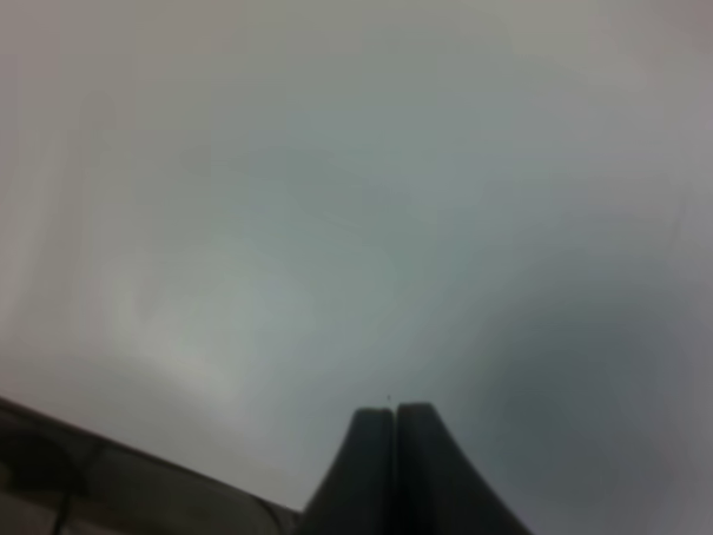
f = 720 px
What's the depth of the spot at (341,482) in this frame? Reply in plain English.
The estimated depth of the spot at (341,482) from the camera is 9.1 cm.
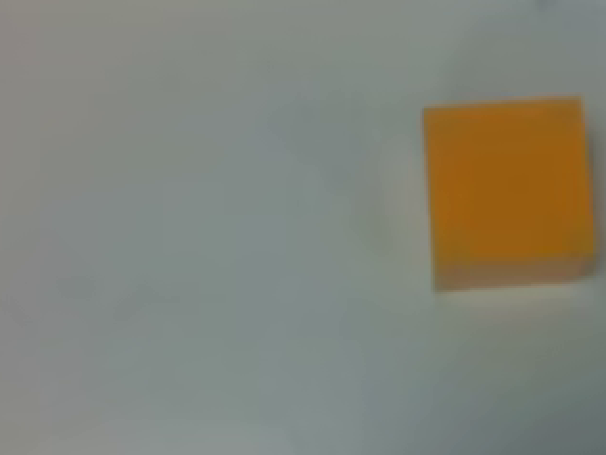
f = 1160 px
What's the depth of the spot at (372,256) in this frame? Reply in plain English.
The estimated depth of the spot at (372,256) from the camera is 32.9 cm.
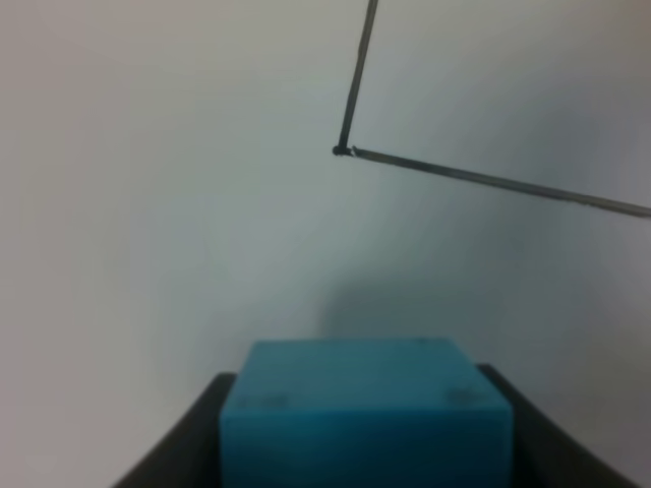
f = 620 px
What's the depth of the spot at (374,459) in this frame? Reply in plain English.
The estimated depth of the spot at (374,459) from the camera is 10.6 cm.
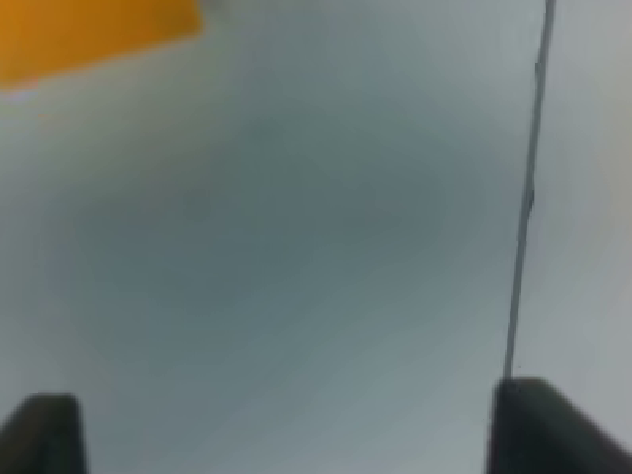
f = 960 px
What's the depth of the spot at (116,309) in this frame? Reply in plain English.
The estimated depth of the spot at (116,309) from the camera is 24.1 cm.
